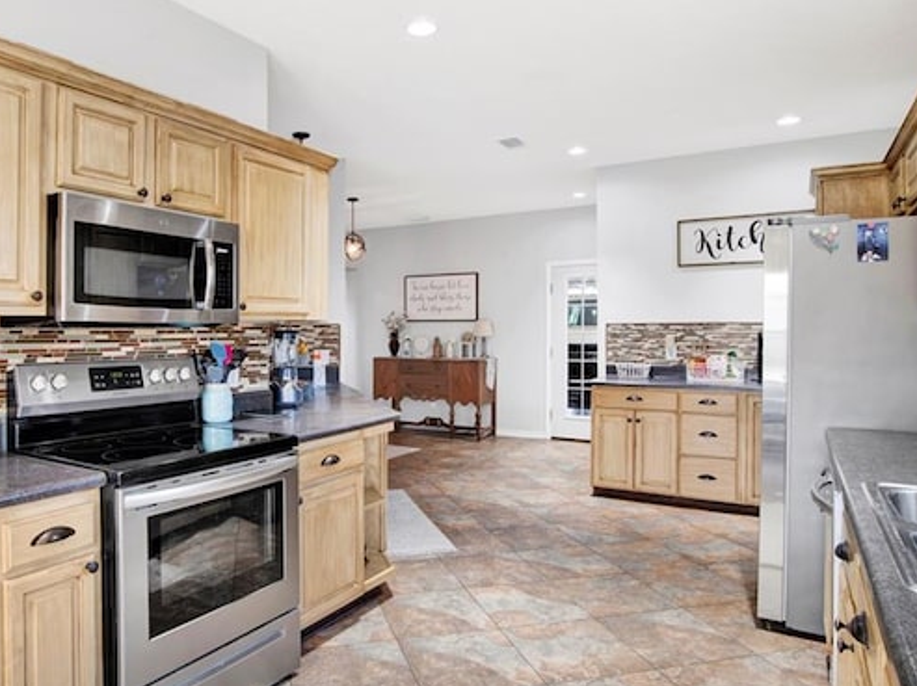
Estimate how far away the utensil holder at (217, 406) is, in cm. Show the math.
Endpoints: (217, 382), (217, 424)
Real span ≈ 17.3 cm
Span in pixels = 424 - 382 = 42 px
Focal length ≈ 670 px
Distance = focal length × real span / span in pixels = 670 × 17.3 / 42 = 276.0 cm
